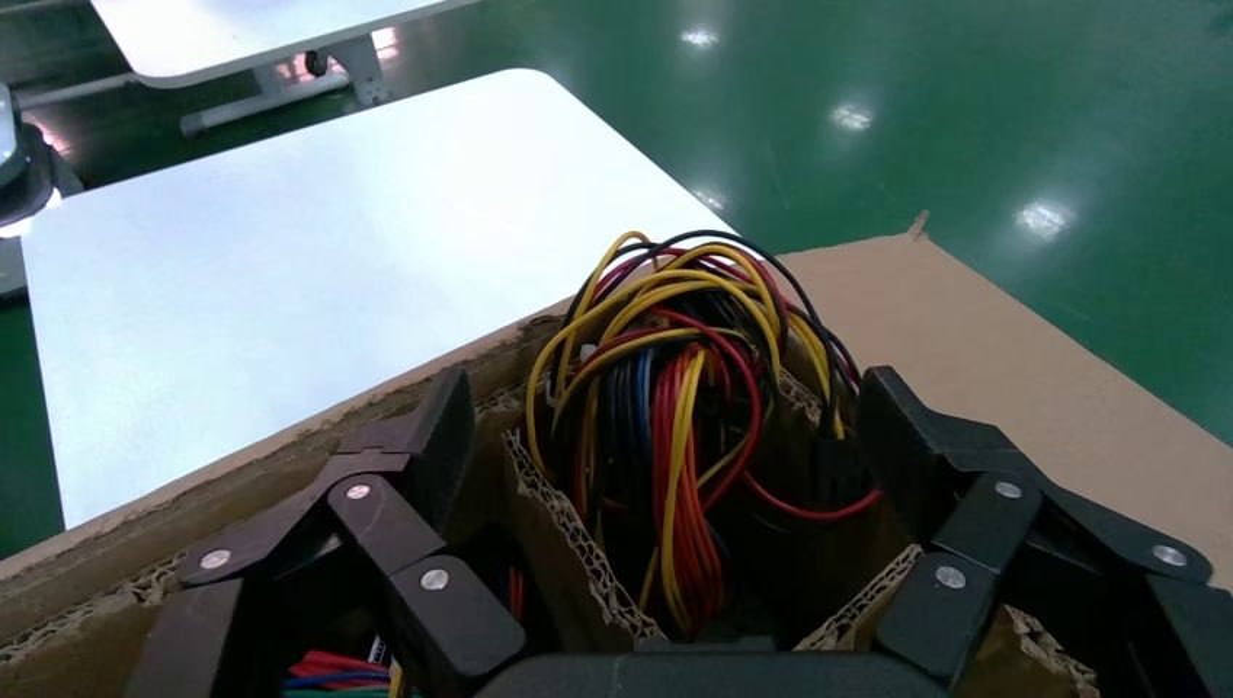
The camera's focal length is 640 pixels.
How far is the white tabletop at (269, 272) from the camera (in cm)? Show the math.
Actual span ≈ 59.1 cm
Opposite edges: (41, 376), (605, 122)
Span in the image = √((605 − 41)² + (376 − 122)²) = 619 px
Distance from the camera = focal length × actual span ÷ span in the image = 640 × 59.1 ÷ 619 = 61.1 cm
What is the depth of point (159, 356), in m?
0.517
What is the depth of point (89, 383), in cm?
49.8
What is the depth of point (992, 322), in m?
0.236
